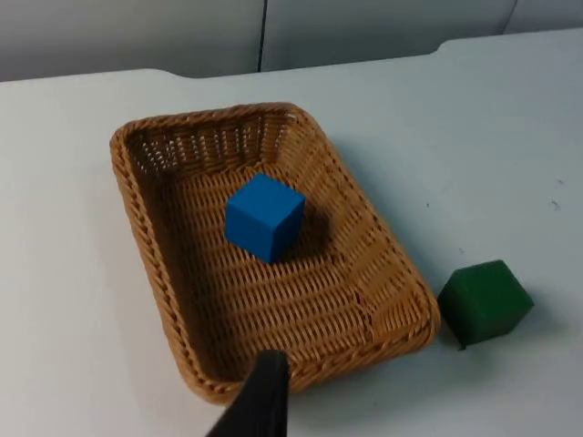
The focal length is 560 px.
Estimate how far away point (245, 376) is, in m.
0.433
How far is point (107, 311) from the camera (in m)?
0.467
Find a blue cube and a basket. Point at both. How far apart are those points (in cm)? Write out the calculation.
Blue cube: at (265, 218), depth ≈ 47.2 cm
Basket: at (159, 247), depth ≈ 44.5 cm
Offset across the image ≈ 8.6 cm
Depth offset = 47.2 - 44.5 = 2.7 cm
Total distance = √(offset across the image² + depth offset²) = √(8.6² + 2.7²) = 9.0 cm
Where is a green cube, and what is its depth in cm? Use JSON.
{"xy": [485, 303], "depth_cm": 45.8}
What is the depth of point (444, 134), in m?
0.684
